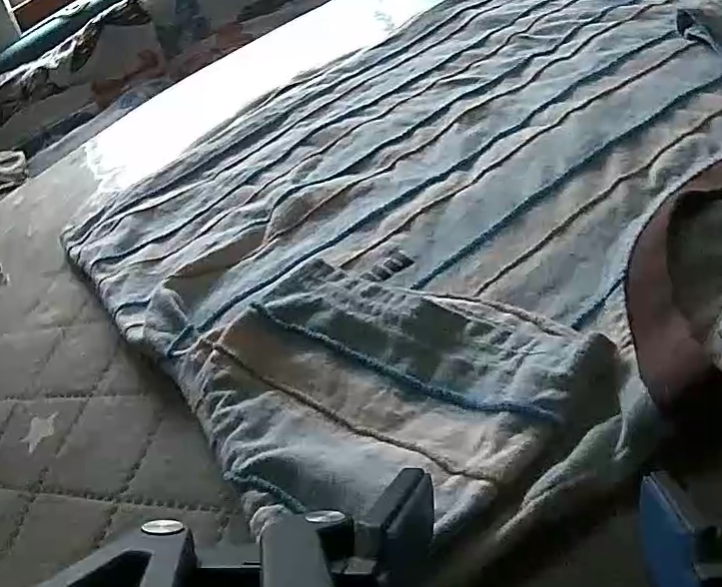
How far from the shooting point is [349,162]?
0.41 metres

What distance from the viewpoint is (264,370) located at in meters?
0.26

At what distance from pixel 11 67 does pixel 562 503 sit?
83.93 inches

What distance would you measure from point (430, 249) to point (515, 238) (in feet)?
0.12

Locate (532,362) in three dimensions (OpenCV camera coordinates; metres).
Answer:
(0.049, 0.020, 0.210)

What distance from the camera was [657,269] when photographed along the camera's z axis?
22.0 centimetres

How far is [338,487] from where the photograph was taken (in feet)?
0.67

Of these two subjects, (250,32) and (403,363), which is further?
(250,32)

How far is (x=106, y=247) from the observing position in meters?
0.42

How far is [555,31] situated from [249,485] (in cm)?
35.1

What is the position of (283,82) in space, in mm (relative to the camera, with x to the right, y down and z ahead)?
(-66, -165, 574)

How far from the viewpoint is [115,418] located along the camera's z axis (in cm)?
30.2

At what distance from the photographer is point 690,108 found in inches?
11.85

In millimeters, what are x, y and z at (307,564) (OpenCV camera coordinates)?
(-8, 36, 95)

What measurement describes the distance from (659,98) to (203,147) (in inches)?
12.35

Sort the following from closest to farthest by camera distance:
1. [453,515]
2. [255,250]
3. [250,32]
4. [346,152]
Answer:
[453,515]
[255,250]
[346,152]
[250,32]

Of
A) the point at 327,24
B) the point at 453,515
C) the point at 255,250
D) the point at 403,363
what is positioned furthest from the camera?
the point at 327,24

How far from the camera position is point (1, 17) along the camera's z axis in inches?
75.67

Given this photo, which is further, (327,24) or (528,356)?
(327,24)

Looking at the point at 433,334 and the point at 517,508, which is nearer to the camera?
the point at 517,508

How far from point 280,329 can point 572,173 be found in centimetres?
13.4

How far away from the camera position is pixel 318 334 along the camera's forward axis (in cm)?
26.3

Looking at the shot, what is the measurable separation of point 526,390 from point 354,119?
0.28 metres
